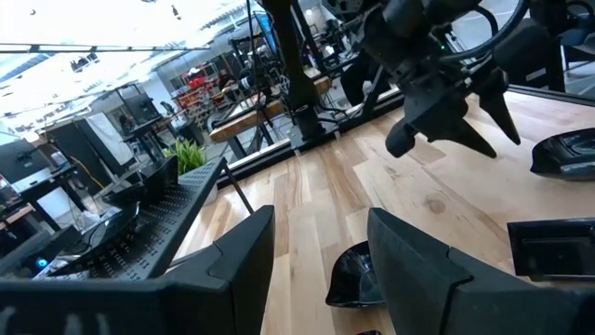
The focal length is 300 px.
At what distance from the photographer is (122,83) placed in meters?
4.308

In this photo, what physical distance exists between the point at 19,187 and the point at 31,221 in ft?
1.136

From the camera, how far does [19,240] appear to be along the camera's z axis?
2.801 m

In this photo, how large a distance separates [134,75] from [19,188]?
2148 mm

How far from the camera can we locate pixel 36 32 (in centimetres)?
360.9

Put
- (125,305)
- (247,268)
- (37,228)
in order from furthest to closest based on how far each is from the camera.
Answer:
(37,228) → (247,268) → (125,305)

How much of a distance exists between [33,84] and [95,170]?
157.8cm

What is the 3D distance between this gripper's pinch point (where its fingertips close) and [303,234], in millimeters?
322

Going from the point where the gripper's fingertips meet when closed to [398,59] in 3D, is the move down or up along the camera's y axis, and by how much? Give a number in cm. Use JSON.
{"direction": "up", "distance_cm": 13.7}

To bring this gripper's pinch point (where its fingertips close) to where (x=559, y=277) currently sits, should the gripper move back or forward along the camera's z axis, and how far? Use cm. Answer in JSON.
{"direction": "forward", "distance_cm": 11.6}

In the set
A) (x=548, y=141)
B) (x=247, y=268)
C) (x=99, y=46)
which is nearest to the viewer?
(x=247, y=268)

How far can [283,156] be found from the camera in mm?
762

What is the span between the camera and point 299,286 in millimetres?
338

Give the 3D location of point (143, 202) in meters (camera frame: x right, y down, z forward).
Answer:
(-0.232, 0.048, 0.445)

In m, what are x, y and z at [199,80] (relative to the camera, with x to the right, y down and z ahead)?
(-1.406, -1.256, 4.208)

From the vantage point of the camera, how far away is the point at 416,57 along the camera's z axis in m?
0.311

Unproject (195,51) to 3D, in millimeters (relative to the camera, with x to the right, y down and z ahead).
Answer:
(-1544, -1758, 4448)

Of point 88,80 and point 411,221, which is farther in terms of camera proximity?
point 88,80

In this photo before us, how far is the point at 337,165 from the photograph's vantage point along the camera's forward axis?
57.8 centimetres

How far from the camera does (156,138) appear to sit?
12.662 ft

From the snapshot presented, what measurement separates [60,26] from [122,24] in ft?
2.222

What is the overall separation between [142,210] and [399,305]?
0.445 meters

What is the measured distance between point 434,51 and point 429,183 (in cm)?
17.0

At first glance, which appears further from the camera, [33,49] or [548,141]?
[33,49]

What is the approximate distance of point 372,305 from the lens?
0.893 ft

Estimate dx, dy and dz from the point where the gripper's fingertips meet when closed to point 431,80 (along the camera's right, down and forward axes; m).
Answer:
(0.117, -0.105, 0.179)

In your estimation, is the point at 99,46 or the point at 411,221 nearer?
the point at 411,221
